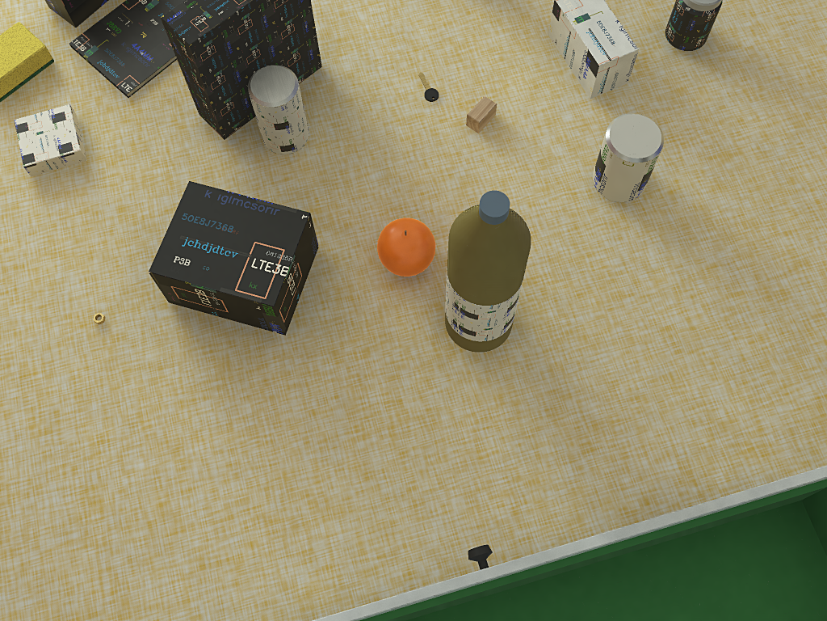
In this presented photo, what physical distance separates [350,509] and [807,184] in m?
0.76

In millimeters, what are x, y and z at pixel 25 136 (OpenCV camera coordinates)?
(-541, -242, 1279)

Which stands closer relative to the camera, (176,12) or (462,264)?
(462,264)

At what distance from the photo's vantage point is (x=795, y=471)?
3.654ft

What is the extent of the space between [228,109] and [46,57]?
30.9cm

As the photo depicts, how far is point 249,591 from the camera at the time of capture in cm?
107.0

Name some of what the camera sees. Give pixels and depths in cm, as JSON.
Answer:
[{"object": "key", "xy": [429, 90], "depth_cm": 132.7}]

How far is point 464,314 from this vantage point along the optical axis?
3.526 feet

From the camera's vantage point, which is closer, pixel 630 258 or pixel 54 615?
pixel 54 615

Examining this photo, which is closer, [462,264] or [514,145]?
[462,264]

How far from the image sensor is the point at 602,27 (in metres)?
1.27

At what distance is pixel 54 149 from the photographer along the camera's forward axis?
4.167ft

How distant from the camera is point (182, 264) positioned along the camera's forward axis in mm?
1123

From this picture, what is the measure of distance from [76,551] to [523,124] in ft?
2.67

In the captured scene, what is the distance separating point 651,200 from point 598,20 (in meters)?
0.26

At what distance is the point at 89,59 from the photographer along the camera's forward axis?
135.0 centimetres

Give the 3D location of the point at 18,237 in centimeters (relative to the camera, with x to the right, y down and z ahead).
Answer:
(-53.8, -10.0, 125.0)

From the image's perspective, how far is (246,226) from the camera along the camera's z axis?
3.746 feet
